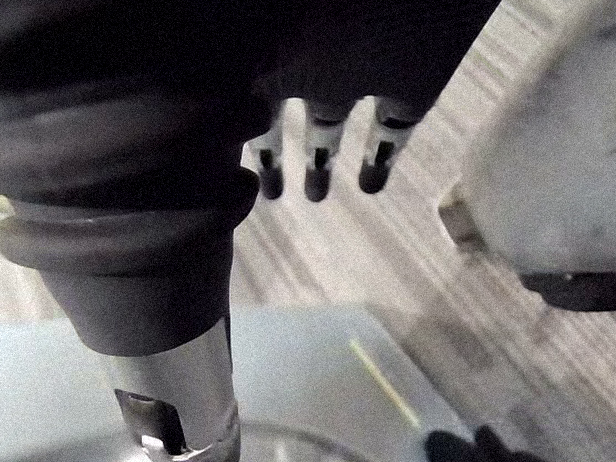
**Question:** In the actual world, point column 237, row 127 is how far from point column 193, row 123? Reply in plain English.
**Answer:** ~0.9 cm

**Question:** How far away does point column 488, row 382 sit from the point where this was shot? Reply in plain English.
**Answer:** 40.3 cm.

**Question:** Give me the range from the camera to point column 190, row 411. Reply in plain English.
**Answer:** I'd estimate 7.7 cm.

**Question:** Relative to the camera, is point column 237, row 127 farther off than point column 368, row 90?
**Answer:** Nope.

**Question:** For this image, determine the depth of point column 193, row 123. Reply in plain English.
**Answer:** Roughly 5.0 cm from the viewpoint.

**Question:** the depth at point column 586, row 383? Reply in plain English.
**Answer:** The depth is 35.6 cm.

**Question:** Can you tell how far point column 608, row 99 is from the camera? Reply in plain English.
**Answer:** That's 11.9 cm.

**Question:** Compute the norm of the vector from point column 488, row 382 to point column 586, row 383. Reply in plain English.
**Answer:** 9.8 cm

